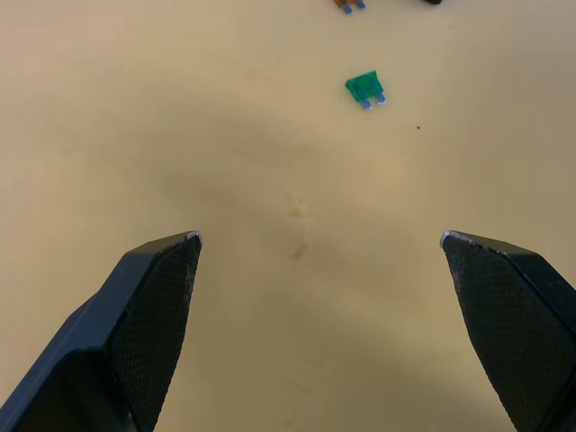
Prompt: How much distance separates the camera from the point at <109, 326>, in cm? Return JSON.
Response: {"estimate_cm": 5.8}

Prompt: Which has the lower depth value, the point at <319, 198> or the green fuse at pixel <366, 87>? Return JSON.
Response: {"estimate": "point at <319, 198>"}

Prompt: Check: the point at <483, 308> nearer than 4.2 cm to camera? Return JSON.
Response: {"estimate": false}

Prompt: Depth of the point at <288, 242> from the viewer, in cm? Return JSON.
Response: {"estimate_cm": 14.0}

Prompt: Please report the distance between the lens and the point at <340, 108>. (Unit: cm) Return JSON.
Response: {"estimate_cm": 17.6}

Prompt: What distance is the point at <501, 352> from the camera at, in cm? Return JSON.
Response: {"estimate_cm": 7.2}

